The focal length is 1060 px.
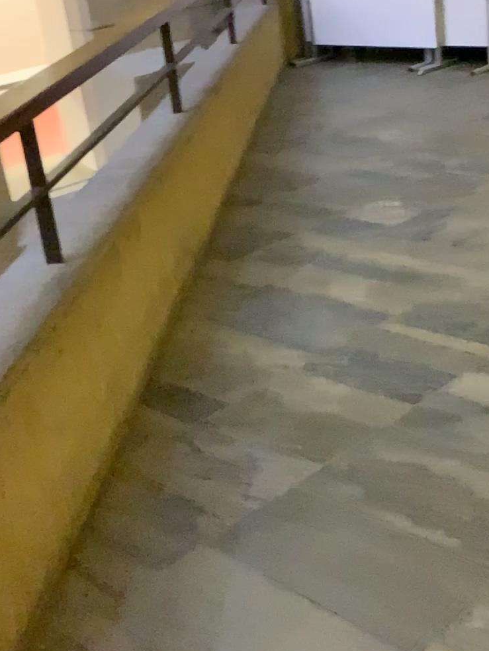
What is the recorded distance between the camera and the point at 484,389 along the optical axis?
284 cm

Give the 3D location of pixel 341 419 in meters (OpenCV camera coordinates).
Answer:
(0.26, 0.25, 2.81)

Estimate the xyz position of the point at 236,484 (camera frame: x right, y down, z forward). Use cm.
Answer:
(-2, 38, 258)

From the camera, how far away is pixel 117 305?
3.03 meters

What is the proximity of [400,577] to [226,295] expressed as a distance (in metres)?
1.76

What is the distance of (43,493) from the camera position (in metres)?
2.31

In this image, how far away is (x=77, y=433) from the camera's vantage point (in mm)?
2566

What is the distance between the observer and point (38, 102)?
2.62 meters

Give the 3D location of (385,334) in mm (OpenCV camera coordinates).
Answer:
(436, 30, 3259)

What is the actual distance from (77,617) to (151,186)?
1.84m

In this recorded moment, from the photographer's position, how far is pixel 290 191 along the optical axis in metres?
4.76

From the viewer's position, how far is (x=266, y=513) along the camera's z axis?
96.2 inches

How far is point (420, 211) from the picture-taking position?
4.32m

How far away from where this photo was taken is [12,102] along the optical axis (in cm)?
244
